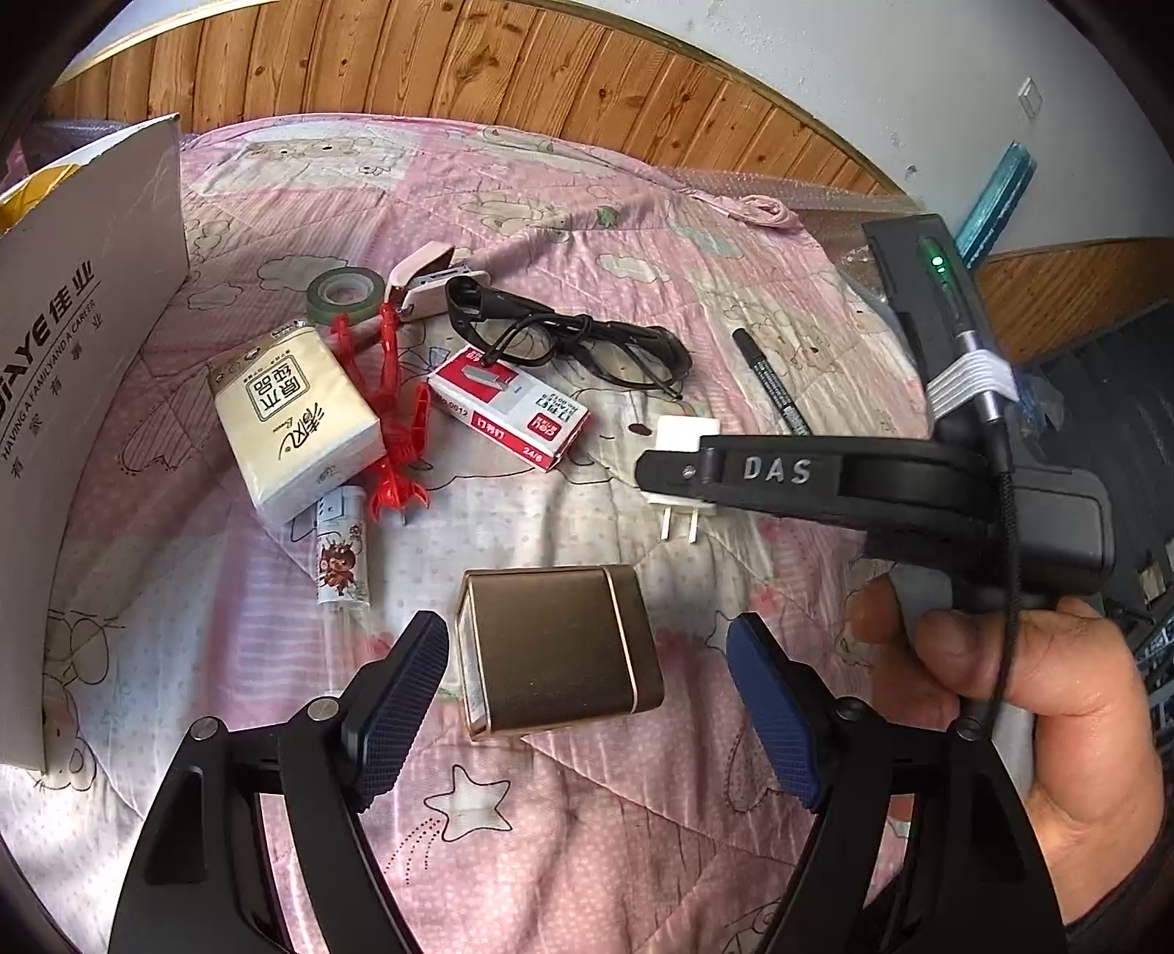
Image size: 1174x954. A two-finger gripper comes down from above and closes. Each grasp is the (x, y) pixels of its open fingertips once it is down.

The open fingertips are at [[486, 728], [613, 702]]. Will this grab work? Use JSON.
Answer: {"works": false, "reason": "too_narrow"}

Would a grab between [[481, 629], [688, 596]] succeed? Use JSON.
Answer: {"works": false, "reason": "finger_hits_object"}

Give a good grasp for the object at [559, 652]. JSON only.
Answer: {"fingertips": [[532, 551], [533, 787]]}

